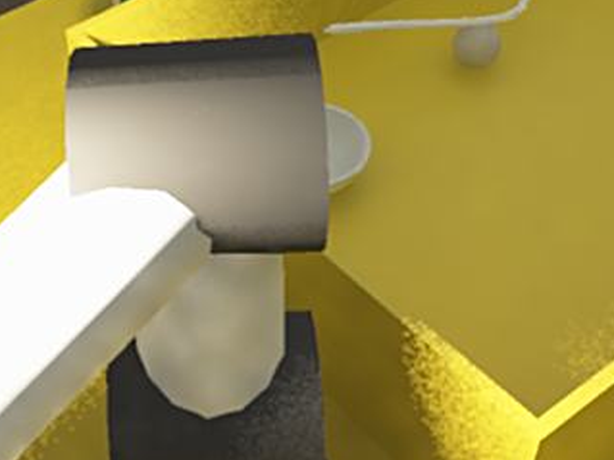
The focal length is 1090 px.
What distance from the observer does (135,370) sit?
492mm

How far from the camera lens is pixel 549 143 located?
0.815 metres

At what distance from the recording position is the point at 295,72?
1.338 feet

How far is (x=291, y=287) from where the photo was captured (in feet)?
2.073

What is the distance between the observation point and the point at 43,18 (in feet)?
3.020

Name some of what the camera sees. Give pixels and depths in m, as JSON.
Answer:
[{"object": "ball", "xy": [476, 45], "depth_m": 0.846}]
